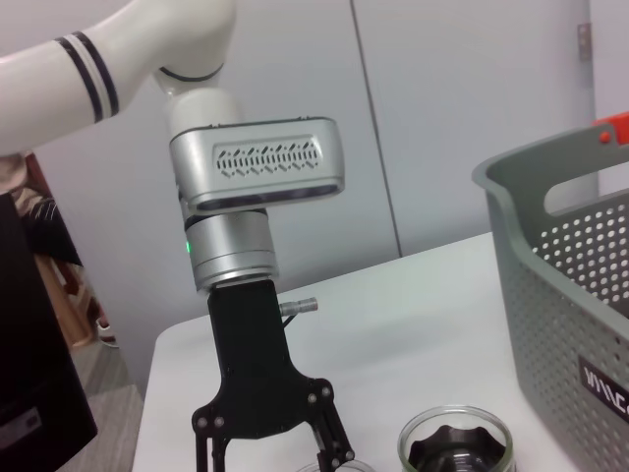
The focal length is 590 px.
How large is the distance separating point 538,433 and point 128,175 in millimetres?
513

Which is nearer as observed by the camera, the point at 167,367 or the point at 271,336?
the point at 271,336

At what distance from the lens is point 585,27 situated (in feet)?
2.276

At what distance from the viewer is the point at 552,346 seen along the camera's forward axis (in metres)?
0.379

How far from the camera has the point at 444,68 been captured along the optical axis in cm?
70.8

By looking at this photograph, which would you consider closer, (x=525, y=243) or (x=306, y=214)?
(x=525, y=243)

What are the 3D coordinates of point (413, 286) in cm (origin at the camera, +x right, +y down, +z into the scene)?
(10.7, 5.4, 68.3)

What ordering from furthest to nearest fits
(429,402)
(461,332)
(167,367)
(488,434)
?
(167,367) > (461,332) > (429,402) > (488,434)

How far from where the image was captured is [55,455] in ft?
2.388

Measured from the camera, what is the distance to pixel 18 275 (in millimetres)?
633

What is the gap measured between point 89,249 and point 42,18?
266 mm

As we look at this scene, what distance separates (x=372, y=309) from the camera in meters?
0.660

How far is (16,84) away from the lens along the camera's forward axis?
0.330 metres

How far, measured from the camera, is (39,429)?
2.299ft

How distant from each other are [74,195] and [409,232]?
1.368ft

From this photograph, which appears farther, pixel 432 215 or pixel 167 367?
pixel 432 215

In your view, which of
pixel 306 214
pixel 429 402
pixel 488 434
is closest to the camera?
pixel 488 434

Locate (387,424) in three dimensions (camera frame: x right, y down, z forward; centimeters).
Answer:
(5.5, 15.2, 49.3)

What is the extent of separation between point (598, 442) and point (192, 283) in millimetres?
530

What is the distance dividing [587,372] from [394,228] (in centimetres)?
44.9

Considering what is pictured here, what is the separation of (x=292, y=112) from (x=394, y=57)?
0.442 feet

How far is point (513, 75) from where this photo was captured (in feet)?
2.365

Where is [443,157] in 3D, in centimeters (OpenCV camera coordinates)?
(15.6, -10.3, 75.2)
